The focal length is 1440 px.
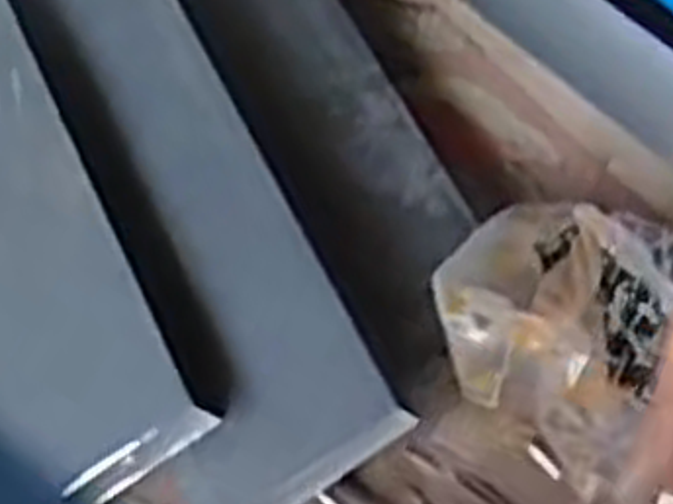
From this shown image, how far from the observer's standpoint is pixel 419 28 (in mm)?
782

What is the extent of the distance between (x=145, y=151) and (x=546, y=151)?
202mm

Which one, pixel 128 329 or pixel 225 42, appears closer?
pixel 128 329

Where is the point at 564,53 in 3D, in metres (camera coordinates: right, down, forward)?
(0.118, -0.103, 0.737)

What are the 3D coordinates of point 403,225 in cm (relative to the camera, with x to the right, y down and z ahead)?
(3.2, -1.2, 68.3)

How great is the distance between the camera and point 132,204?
0.673 meters

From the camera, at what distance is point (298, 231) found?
0.651 metres

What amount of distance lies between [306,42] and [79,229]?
0.517 ft

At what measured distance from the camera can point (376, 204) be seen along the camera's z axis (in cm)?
69.4

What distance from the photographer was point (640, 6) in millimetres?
715

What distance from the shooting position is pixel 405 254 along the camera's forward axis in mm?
670

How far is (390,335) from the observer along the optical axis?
24.77 inches

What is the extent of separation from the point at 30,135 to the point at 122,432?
0.520ft

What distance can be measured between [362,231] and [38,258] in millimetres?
145

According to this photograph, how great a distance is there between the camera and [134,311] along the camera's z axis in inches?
25.12

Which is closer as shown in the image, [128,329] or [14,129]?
[128,329]

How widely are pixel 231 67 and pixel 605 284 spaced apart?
21.0 centimetres

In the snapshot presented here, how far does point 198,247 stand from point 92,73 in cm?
10.9

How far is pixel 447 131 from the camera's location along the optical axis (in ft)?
2.411

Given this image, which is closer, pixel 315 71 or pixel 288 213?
pixel 288 213

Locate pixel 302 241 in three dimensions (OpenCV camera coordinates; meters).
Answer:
(-0.015, -0.005, 0.649)
